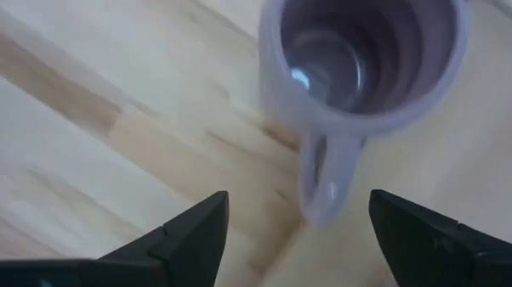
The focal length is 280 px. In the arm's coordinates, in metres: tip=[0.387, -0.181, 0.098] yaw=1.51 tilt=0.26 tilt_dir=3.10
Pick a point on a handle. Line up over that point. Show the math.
Handle: pixel (343, 154)
Where the gripper would land: (287, 163)
Offset right in the picture ≈ 0.020 m
Offset up in the picture ≈ 0.017 m
Picture right, in the arm's axes = (cos(yaw), sin(yaw)) = (cos(1.51), sin(1.51)) = (0.061, 0.998)
Picture up, in the arm's axes = (-sin(yaw), cos(yaw)) = (-0.998, 0.061)
Move = offset right · picture right + offset up · picture up = 0.020 · (0.061, 0.998) + 0.017 · (-0.998, 0.061) = (-0.016, 0.021) m
Goal = tip + move = (0.387, -0.181) + (-0.016, 0.021) = (0.371, -0.160) m
Distance to move = √((-0.016)² + 0.021²) = 0.026 m
Already lined up (within 0.02 m)? 0.026 ≥ 0.02, so no
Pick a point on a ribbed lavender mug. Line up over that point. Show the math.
Ribbed lavender mug: pixel (361, 56)
Where the gripper would land: (287, 163)
Offset right in the picture ≈ 0.050 m
Offset up in the picture ≈ 0.078 m
Picture right, in the arm's axes = (cos(yaw), sin(yaw)) = (cos(1.51), sin(1.51)) = (0.061, 0.998)
Picture up, in the arm's axes = (-sin(yaw), cos(yaw)) = (-0.998, 0.061)
Move = offset right · picture right + offset up · picture up = 0.050 · (0.061, 0.998) + 0.078 · (-0.998, 0.061) = (-0.075, 0.055) m
Goal = tip + move = (0.387, -0.181) + (-0.075, 0.055) = (0.312, -0.126) m
Distance to move = √((-0.075)² + 0.055²) = 0.093 m
Already lined up (within 0.02 m)? 0.093 ≥ 0.02, so no
